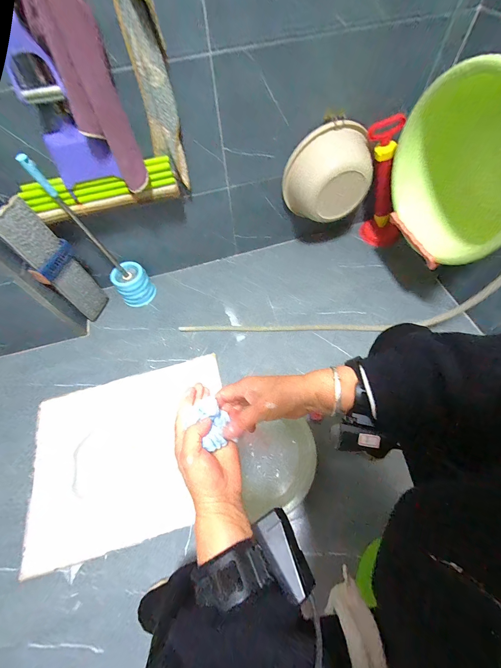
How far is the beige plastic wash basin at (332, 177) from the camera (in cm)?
82.2
